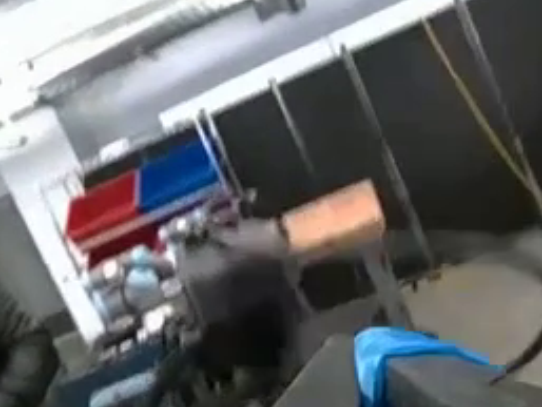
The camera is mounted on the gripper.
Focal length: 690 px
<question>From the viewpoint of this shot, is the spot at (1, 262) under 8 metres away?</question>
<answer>Yes.</answer>
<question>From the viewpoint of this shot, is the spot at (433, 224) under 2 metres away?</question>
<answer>No.</answer>
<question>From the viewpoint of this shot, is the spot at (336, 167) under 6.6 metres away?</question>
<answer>Yes.</answer>
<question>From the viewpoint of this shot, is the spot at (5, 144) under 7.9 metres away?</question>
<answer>Yes.</answer>
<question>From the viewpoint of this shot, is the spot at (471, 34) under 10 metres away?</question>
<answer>Yes.</answer>
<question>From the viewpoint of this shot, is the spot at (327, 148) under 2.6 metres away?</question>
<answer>No.</answer>
